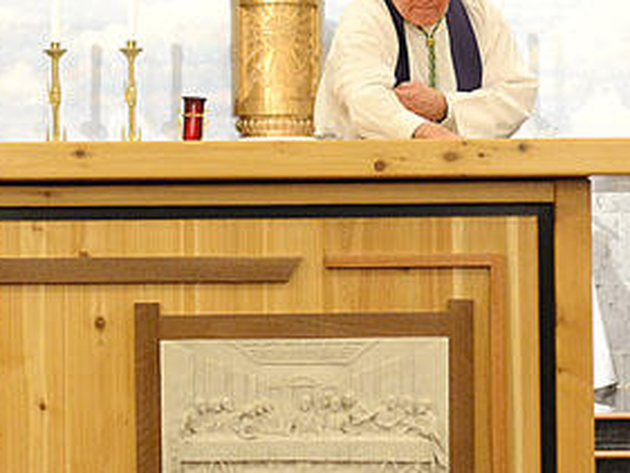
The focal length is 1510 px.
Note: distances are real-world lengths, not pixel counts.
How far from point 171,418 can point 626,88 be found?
622 cm

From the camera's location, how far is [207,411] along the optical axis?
140 inches

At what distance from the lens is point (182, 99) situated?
894 centimetres

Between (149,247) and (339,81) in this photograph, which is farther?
(339,81)

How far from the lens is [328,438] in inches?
141

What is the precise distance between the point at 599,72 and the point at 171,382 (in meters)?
6.19

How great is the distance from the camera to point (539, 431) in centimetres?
359

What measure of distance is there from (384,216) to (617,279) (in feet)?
18.7

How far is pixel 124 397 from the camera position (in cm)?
358

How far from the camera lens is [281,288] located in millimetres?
3591

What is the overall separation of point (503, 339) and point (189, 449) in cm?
79

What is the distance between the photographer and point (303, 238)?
142 inches

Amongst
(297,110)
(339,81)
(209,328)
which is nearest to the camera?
(209,328)

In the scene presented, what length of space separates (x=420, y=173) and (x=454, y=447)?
65 cm

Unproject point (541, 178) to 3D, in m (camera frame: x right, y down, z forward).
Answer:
(0.54, -0.14, 3.62)

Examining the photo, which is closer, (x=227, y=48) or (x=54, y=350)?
(x=54, y=350)

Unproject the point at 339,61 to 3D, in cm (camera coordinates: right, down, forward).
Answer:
(7, -49, 429)

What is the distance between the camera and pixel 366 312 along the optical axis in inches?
142

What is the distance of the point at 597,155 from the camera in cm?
355

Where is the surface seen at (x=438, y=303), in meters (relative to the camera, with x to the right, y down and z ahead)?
(0.29, 0.16, 3.61)

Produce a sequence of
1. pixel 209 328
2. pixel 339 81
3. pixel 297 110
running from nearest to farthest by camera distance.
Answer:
pixel 209 328
pixel 339 81
pixel 297 110

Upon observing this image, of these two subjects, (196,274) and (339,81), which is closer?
(196,274)

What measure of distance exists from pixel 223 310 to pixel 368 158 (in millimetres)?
500
